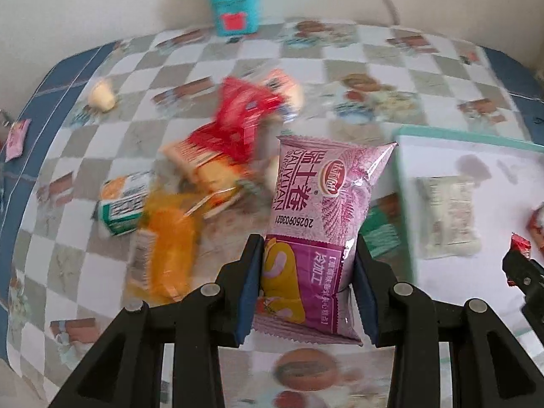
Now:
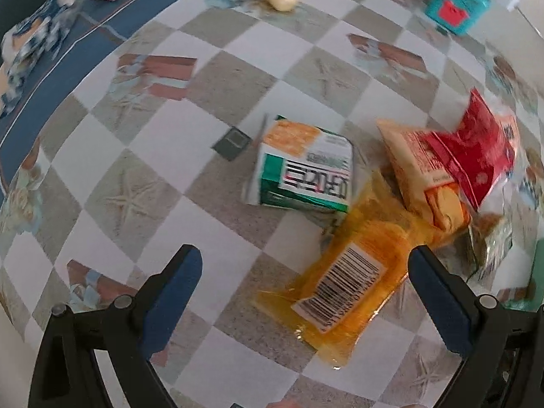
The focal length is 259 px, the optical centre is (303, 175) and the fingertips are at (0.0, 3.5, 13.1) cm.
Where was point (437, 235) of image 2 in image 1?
[212, 197]
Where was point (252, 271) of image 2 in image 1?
[126, 276]
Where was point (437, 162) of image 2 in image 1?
[202, 149]
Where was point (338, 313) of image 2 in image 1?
[144, 274]
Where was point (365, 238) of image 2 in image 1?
[145, 222]
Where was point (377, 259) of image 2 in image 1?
[153, 231]
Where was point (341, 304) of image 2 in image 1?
[144, 267]
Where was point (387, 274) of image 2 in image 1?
[161, 237]
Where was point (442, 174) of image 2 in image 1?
[206, 154]
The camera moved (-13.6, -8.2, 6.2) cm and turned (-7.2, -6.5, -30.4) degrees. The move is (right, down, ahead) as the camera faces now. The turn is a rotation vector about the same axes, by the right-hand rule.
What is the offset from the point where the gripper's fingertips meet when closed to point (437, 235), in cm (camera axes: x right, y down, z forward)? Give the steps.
Match in image 1: (212, 197)
Lens distortion: too large to triangulate
Depth by eye ≈ 15.4 cm
Right of the camera ≈ 9.0 cm
Down from the camera ≈ 4.1 cm
From the fingertips = (right, down, depth) − fingertips = (9.0, 4.1, 15.4) − (0.0, 3.5, 13.1) = (9.0, 0.6, 2.3) cm
Between the fingers? no
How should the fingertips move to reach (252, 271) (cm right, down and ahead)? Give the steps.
Match in image 1: (126, 276)
Lens distortion: significant, but it mostly cancels in the depth
With the camera's turn undone = (126, 276) rotated by (7.2, 6.5, 30.4) degrees = (152, 150)
Parallax in y = 150 − 271 = -121 px
Pixels from centre = 150 − 175 = -25 px
Depth = (focal length × move down − pixels from centre × move ahead) / parallax = (259 × (-8.2) − (-25) × 6.2) / (-121) = (-2123.8 − (-155)) / (-121) = -1968.8 / (-121) = 16.3 cm
Right of the camera ≈ -3.4 cm
Down from the camera ≈ 6.5 cm
From the fingertips = (right, down, depth) − fingertips = (-3.4, 6.5, 16.3) − (0.0, 3.5, 13.1) = (-3.4, 3.0, 3.2) cm
Between the fingers? no
